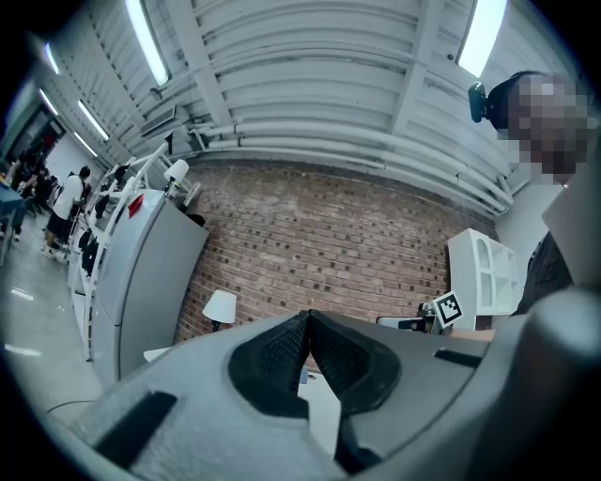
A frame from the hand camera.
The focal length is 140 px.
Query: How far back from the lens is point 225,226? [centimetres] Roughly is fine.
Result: 119cm
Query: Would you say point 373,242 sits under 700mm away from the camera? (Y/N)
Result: N
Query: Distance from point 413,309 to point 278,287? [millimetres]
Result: 1023mm
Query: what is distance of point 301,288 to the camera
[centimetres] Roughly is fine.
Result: 96cm
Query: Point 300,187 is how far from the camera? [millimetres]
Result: 1299mm
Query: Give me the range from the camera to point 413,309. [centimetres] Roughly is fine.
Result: 84cm
